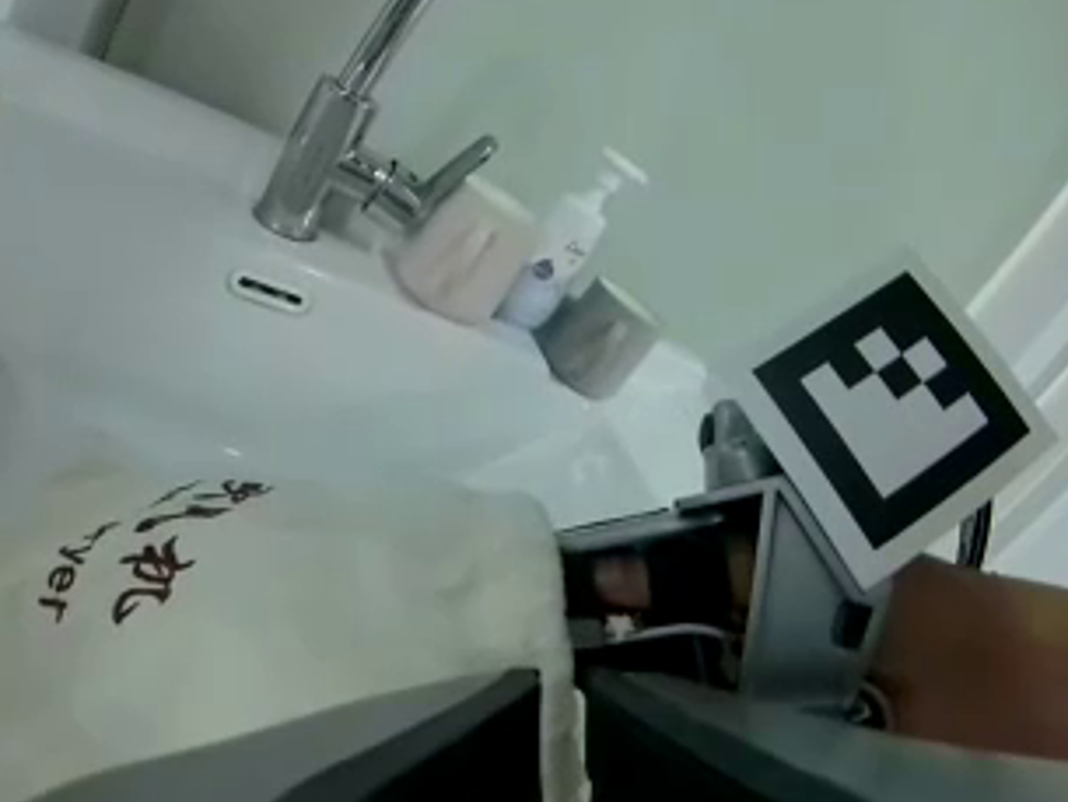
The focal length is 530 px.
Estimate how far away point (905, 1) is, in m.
0.564
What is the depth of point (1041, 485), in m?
2.165
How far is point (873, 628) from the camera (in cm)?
10.3
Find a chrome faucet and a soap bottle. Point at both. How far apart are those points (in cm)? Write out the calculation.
Chrome faucet: pixel (327, 159), depth ≈ 31.0 cm
Soap bottle: pixel (576, 222), depth ≈ 41.2 cm
Gap across the image ≈ 16.6 cm
Depth gap = 41.2 - 31.0 = 10.2 cm
Distance = sqrt(gap across the image^2 + depth gap^2) = sqrt(16.6^2 + 10.2^2) = 19.5 cm
